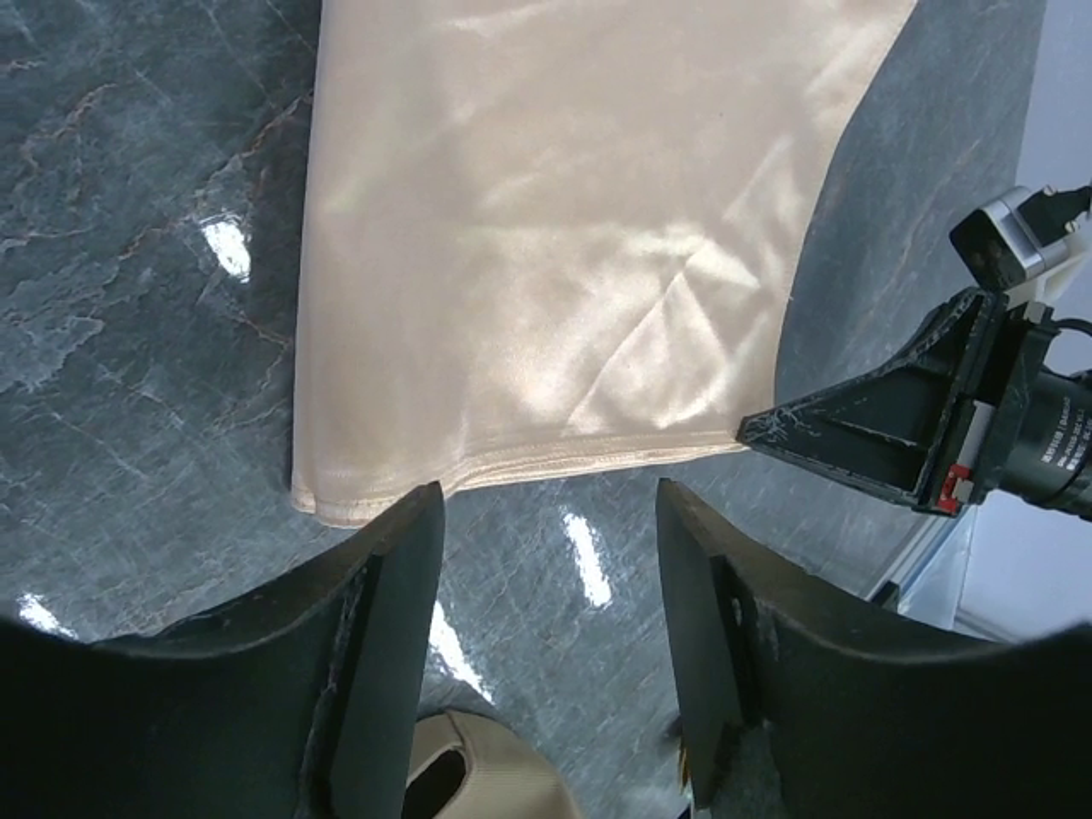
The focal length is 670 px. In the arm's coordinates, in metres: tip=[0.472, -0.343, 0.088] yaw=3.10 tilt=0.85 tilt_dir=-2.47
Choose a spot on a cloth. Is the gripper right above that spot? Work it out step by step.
Cloth: at (563, 191)
Where the gripper would land: (397, 412)
Gap right in the picture ≈ 0.067 m
Gap up in the picture ≈ 0.061 m
Picture right, in the arm's axes = (cos(yaw), sin(yaw)) = (cos(3.10), sin(3.10)) = (-0.999, 0.042)
Picture up, in the arm's axes = (-sin(yaw), cos(yaw)) = (-0.042, -0.999)
Move = gap right × picture right + gap up × picture up = 0.067 × (-0.999, 0.042) + 0.061 × (-0.042, -0.999) = (-0.069, -0.058) m
New position = tip + move = (0.472, -0.343) + (-0.069, -0.058) = (0.403, -0.401) m
Distance to move = √((-0.069)² + (-0.058)²) = 0.090 m
Lined up (within 0.02 m)? 0.090 ≥ 0.02, so no
